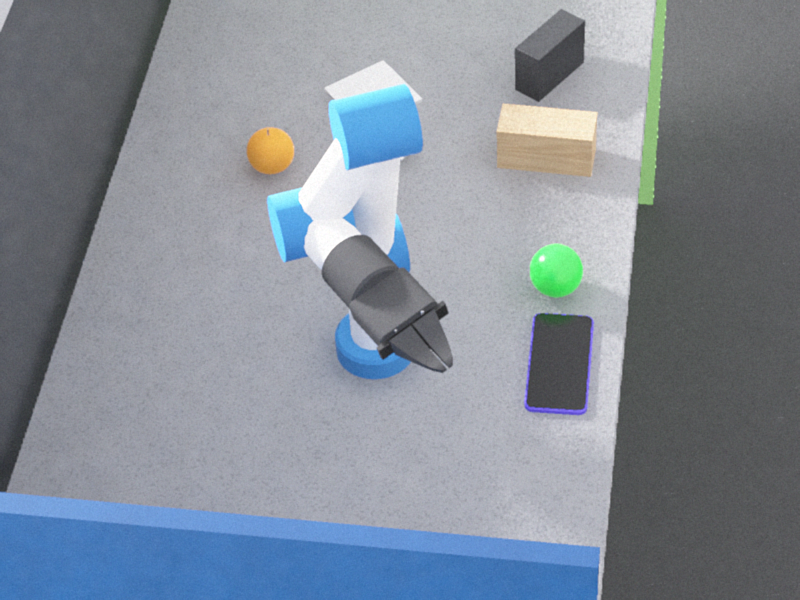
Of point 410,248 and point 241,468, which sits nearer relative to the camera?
point 241,468

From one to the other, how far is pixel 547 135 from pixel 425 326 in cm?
63.9

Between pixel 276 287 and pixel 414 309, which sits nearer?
pixel 414 309

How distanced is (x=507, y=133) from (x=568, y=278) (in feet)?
0.840

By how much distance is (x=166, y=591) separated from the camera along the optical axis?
1.747m

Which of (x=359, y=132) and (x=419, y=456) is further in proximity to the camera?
(x=419, y=456)

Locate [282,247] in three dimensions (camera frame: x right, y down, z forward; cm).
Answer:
(-12.8, -5.7, 224.6)

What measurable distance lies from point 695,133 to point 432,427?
153.6cm

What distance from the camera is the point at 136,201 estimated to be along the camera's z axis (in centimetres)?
275.2

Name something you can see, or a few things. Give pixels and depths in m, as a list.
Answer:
- phone (559,364): 2.518 m
- box (549,55): 2.807 m

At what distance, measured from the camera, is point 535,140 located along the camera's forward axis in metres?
2.715

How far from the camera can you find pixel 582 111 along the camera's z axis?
8.971 ft

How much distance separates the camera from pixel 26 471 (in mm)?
2453

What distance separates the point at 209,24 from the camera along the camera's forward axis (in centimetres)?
299.0

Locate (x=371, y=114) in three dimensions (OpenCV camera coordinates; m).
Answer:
(-0.029, -0.192, 2.137)

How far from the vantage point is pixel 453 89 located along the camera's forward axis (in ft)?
9.427

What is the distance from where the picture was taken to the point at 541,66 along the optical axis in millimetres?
2804

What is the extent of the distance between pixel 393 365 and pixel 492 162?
0.395 m
